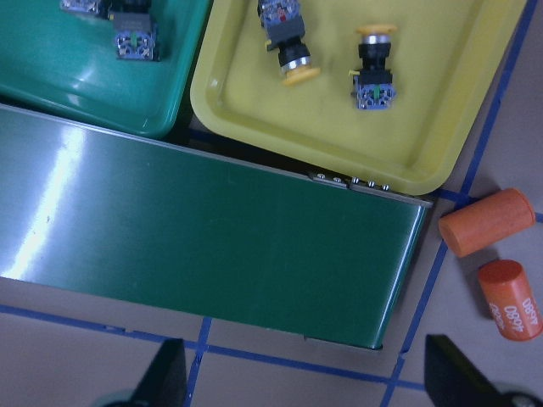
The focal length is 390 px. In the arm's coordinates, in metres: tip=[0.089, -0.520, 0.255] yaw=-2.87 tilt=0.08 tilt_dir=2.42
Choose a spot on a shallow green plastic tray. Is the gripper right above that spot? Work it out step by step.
Shallow green plastic tray: pixel (61, 67)
Spot straight below the gripper: (277, 229)
Error right in the image ≈ -0.199 m
Error up in the image ≈ 0.150 m
Image right, in the arm's axes = (cos(yaw), sin(yaw)) = (cos(-2.87), sin(-2.87)) = (-0.963, -0.268)
Image up, in the arm's axes = (-sin(yaw), cos(yaw)) = (0.268, -0.963)
Move = error right * image right + error up * image up = -0.199 * (-0.963, -0.268) + 0.150 * (0.268, -0.963) = (0.232, -0.091) m
Goal = tip + move = (0.089, -0.520) + (0.232, -0.091) = (0.321, -0.611) m
Distance to move = sqrt(0.232^2 + (-0.091)^2) = 0.249 m
Lined up (within 0.02 m)? 0.249 >= 0.02, so no
